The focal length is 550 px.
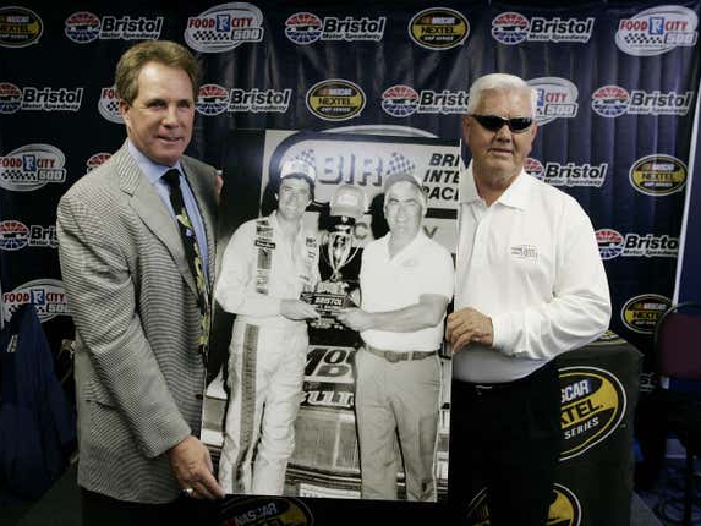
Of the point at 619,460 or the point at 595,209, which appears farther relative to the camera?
the point at 595,209

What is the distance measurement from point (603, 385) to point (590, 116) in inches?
75.4

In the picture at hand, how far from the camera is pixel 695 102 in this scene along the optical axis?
11.6ft

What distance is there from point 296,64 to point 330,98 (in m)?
0.31

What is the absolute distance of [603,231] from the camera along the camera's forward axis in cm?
362

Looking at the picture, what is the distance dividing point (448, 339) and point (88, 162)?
3.04m

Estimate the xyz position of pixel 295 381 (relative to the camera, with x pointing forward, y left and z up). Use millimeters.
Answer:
(1489, 149, -319)

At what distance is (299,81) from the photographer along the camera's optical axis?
3.59m

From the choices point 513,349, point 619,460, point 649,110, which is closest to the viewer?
point 513,349

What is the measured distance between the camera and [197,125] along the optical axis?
11.9ft

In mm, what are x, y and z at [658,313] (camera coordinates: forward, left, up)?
(3645, -2008, -331)

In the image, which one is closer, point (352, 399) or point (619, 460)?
point (352, 399)

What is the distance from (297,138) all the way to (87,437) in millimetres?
964

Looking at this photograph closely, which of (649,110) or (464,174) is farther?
(649,110)

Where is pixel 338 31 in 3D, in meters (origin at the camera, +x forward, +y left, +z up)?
(3.55, 0.08, 1.49)

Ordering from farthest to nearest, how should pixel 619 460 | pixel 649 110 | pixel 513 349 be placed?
pixel 649 110, pixel 619 460, pixel 513 349

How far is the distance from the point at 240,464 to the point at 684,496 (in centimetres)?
268

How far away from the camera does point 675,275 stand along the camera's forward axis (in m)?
3.63

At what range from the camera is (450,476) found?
179cm

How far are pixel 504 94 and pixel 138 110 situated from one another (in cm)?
101

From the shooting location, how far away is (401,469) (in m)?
1.48

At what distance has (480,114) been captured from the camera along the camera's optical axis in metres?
1.65

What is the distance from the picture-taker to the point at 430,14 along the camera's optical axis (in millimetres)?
3520
